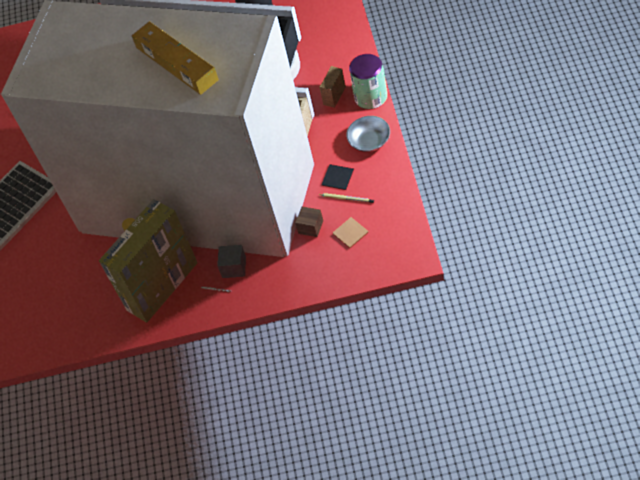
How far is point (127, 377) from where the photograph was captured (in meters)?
3.25

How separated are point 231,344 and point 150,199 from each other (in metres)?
0.92

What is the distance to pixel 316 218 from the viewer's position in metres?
2.48

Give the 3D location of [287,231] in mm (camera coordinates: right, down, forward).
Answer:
(-67, -18, 2469)

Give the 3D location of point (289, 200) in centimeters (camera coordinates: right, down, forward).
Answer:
(-6.3, -8.1, 245.8)

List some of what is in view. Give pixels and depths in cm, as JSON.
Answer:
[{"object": "box", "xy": [332, 86], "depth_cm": 264.6}, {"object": "block", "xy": [309, 221], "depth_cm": 248.1}]

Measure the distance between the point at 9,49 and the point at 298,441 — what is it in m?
1.22

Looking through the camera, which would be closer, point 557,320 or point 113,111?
point 113,111

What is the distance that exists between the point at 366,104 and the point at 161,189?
54.5 centimetres

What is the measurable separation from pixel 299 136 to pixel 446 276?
941 millimetres

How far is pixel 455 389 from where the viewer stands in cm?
308.6

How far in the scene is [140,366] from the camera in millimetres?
3261

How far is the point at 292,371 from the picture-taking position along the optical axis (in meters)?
3.18

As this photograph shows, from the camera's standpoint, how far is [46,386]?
128.74 inches

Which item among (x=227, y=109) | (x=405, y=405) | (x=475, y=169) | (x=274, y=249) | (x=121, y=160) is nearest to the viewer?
(x=227, y=109)

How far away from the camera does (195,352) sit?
3260 mm

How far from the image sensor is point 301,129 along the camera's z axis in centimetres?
248.7

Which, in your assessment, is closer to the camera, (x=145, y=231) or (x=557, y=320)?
(x=145, y=231)
